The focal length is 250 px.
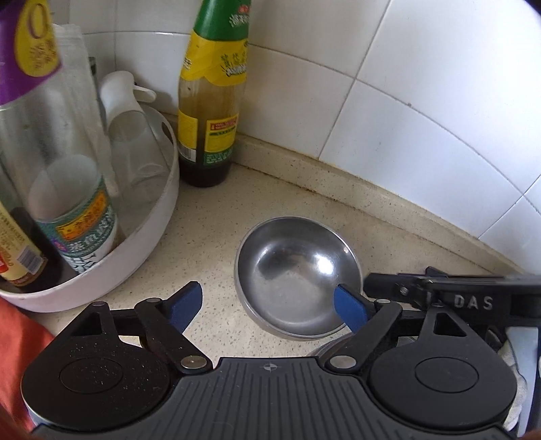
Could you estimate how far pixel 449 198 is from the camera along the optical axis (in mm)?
308

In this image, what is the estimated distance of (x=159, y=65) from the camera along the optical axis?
0.262 m

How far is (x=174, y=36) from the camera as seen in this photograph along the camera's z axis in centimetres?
22.8

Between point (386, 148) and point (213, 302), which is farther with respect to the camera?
point (386, 148)

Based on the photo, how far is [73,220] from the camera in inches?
4.74

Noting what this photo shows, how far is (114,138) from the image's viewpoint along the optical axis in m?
0.226

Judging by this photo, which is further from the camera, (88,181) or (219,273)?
(219,273)

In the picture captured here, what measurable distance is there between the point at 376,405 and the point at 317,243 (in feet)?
0.646

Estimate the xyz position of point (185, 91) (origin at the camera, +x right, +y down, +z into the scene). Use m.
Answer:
(-0.081, -0.131, 0.206)

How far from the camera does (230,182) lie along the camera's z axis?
326mm

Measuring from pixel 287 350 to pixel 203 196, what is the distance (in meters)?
0.200

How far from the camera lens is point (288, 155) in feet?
1.053

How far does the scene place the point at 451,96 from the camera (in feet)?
0.670

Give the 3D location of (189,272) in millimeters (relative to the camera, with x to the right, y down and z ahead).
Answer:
(-80, 43, 241)

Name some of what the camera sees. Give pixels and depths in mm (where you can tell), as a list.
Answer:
- green-capped sauce bottle (209, 128): 236 mm
- orange cloth (20, 335)
- steel bowl (297, 277)

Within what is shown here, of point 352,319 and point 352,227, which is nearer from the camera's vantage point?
point 352,319

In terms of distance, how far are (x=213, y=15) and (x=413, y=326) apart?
24.8cm

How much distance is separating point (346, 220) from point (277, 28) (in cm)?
25.9
